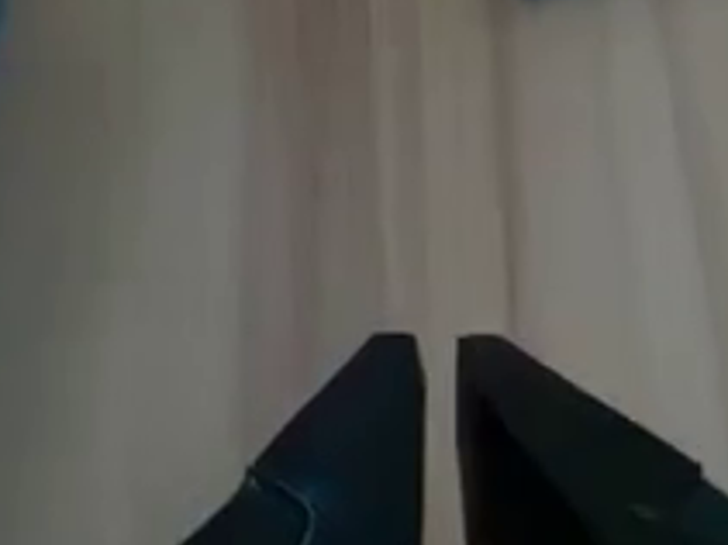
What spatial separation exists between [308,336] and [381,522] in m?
0.14

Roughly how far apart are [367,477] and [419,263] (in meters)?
0.13

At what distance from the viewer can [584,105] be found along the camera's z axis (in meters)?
0.21

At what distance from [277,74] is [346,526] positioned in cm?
15.6

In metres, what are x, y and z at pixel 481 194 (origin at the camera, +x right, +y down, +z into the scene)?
(0.022, -0.015, 0.210)

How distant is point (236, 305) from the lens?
0.21m

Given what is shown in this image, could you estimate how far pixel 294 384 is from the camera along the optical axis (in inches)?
8.00

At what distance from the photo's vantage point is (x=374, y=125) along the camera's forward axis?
0.21 meters

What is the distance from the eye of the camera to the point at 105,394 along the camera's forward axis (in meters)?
0.20

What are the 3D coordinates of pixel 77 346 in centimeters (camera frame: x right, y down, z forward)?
(-5.3, 1.3, 20.4)

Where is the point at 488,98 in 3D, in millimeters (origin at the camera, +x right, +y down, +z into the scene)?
(23, -34, 214)

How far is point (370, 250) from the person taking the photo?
0.21 m

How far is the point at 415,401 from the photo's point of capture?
0.09 m

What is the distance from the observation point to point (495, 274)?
0.679 feet

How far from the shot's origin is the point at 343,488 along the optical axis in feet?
0.24

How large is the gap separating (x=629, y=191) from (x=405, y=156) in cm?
4.2

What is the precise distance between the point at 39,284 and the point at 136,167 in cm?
2.8
